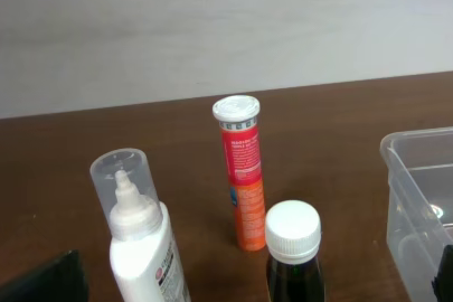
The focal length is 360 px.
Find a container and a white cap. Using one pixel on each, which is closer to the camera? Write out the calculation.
Container: at (235, 110), depth: about 26.0 cm
White cap: at (292, 216), depth: about 19.3 cm
Compare the depths: 19.3 < 26.0
Closer to the camera: white cap
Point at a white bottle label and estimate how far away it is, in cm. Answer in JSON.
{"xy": [168, 275], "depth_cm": 21.6}
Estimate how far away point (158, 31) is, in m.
0.57
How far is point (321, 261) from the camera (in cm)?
30.5
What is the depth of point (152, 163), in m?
0.45
